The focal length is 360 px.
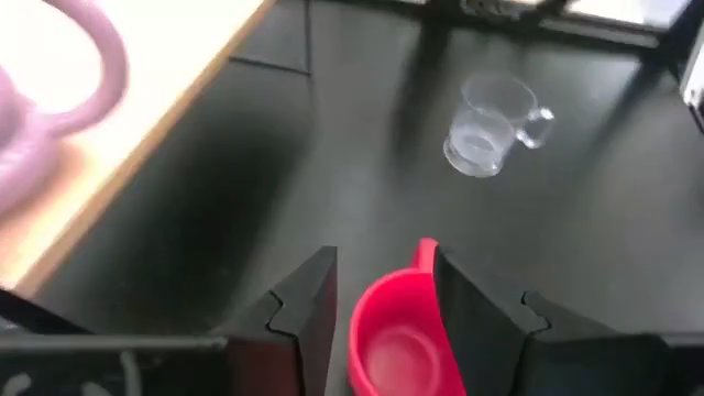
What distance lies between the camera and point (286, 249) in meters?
0.334

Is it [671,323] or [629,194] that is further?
[629,194]

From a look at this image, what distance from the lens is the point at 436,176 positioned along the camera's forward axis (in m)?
0.394

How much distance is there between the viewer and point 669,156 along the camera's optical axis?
43.1 cm

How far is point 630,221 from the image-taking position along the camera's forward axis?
0.372 metres

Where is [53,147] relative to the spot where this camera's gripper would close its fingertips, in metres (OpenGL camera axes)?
(-0.161, 0.046, -0.067)

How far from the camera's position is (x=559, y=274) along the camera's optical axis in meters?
0.332

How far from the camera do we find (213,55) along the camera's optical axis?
0.262 meters

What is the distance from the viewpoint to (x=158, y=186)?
1.209ft

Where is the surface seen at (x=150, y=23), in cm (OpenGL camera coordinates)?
(-16.2, 14.1, -27.8)

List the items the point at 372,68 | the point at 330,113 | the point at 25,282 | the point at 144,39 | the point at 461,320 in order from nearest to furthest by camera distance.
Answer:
the point at 461,320
the point at 25,282
the point at 144,39
the point at 330,113
the point at 372,68

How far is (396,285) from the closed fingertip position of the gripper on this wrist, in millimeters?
152

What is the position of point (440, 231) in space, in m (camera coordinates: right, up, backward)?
(0.085, -0.030, -0.353)

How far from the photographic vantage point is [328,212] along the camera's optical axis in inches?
14.16

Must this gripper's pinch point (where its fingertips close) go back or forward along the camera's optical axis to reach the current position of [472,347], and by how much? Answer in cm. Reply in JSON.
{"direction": "back", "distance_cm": 3.0}

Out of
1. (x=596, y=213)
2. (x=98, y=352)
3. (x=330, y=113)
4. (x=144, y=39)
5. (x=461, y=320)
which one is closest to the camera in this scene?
(x=98, y=352)

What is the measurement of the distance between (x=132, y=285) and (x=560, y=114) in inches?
20.71

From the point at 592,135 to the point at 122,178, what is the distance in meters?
0.501

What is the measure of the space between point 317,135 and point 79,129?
0.851 ft

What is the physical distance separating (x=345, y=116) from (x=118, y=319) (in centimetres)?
31.4

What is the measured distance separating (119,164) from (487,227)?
1.032 ft

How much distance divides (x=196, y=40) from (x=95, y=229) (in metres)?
0.209

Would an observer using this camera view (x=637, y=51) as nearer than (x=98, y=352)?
No

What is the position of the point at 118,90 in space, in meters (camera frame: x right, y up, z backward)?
(-0.121, 0.057, -0.180)

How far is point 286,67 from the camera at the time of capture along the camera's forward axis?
49.5 centimetres

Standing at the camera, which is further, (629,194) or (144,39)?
(629,194)

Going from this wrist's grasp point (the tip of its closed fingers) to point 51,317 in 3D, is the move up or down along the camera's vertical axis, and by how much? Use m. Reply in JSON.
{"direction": "down", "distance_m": 0.038}
